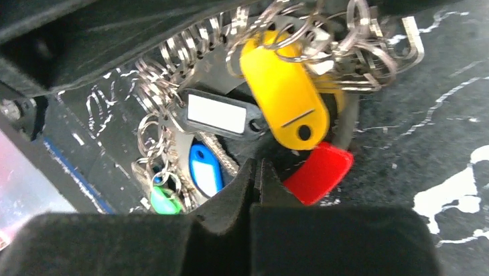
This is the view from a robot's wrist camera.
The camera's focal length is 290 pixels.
If you cut the photo vertically between the blue tag at (204,164) and the yellow tag at (279,82), would the yellow tag at (279,82) be on the right-hand piece? Return JSON.
Answer: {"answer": "yes"}
If the image is cropped to the columns between its left edge and the yellow tag at (279,82)'s center, is the blue tag at (204,164)'s center inside the crop? Return JSON.
Answer: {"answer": "yes"}
Panning which way, left or right, would be a mistake if you want the red tag at (319,176) centred in the shot? Return JSON.
Answer: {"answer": "left"}
Which of the yellow tag at (279,82) or the blue tag at (204,164) could the wrist camera touch with a shorter straight move? Return JSON.
Answer: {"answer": "the yellow tag"}
